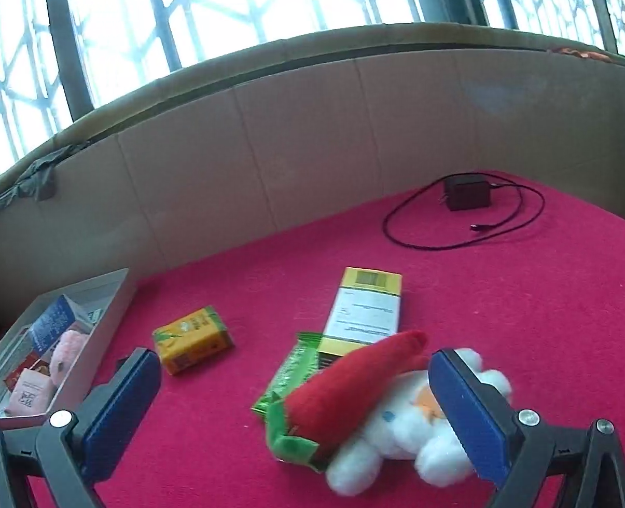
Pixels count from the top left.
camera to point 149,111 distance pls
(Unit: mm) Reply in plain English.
It's about 430 mm away.
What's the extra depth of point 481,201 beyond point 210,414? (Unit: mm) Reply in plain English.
Around 187 mm, I think.
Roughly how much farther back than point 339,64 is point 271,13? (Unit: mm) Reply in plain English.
The gap is 122 mm.
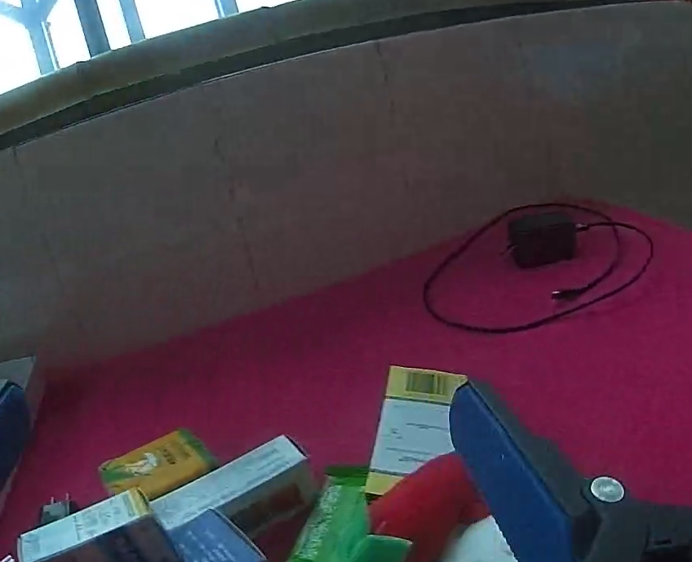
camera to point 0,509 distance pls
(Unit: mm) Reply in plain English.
It's about 295 mm away.
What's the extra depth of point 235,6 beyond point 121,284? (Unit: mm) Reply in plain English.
Around 144 mm, I think.
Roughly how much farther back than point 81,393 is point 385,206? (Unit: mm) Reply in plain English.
The gap is 117 mm.
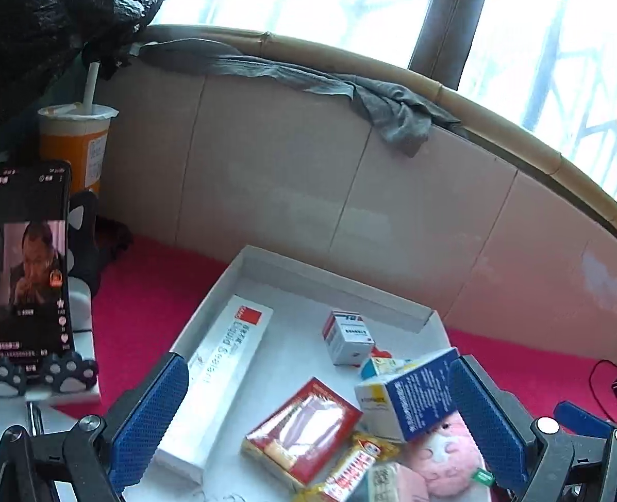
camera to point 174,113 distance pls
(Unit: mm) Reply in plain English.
It's about 329 mm away.
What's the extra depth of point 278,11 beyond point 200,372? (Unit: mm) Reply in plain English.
Around 240 mm, I think.
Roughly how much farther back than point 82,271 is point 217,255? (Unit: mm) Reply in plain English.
The gap is 180 mm.
